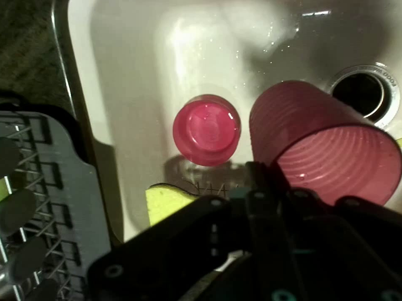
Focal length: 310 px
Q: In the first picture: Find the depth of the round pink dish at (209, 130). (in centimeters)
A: approx. 57.5 cm
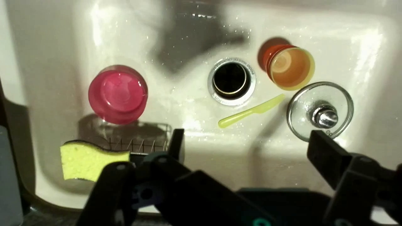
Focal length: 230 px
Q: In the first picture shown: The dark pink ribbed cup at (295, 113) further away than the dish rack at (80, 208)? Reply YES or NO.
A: NO
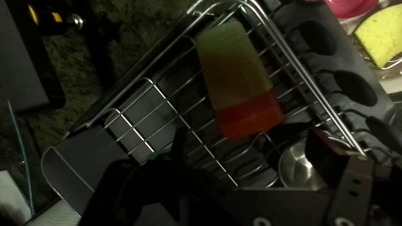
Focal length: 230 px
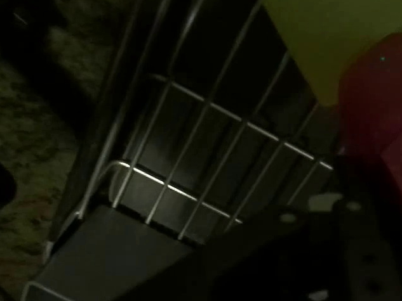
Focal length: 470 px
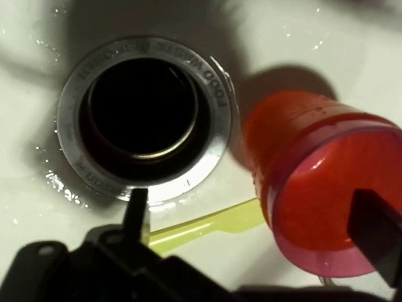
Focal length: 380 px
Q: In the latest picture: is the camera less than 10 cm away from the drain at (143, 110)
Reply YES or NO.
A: NO
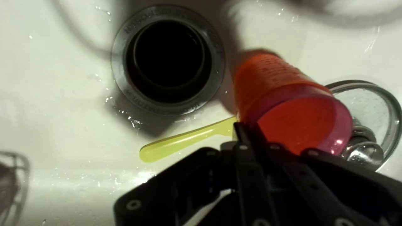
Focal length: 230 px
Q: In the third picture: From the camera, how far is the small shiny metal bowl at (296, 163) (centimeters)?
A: approx. 30.6 cm
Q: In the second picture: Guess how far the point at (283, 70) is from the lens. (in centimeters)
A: approx. 48.2 cm
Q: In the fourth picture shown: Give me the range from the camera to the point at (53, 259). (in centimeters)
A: approx. 33.8 cm
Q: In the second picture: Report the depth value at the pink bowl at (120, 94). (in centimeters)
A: approx. 52.9 cm
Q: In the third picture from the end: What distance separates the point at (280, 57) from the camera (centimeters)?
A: approx. 31.7 cm
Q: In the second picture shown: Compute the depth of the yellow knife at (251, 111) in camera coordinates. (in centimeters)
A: approx. 56.3 cm
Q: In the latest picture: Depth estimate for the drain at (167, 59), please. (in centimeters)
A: approx. 24.0 cm
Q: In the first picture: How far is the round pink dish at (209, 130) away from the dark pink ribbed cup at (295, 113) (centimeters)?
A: approx. 41.4 cm
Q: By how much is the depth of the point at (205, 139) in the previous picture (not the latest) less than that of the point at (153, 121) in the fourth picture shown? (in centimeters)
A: 10.0 cm
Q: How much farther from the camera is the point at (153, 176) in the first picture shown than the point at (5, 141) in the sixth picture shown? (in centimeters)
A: 30.8 cm
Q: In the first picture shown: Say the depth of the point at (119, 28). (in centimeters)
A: approx. 43.7 cm
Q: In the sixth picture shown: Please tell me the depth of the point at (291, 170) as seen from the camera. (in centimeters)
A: approx. 9.9 cm
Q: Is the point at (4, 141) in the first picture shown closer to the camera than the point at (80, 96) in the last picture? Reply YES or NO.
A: NO
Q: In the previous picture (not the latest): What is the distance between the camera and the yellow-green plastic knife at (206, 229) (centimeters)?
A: approx. 28.2 cm
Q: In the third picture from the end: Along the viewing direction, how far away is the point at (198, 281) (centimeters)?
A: approx. 9.8 cm
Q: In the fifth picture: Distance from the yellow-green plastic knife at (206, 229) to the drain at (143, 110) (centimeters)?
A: approx. 10.0 cm
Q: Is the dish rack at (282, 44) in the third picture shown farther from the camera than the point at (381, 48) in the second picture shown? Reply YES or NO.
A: NO
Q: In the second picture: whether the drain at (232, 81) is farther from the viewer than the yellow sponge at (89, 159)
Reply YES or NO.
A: YES
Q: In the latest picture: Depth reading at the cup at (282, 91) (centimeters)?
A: approx. 15.3 cm
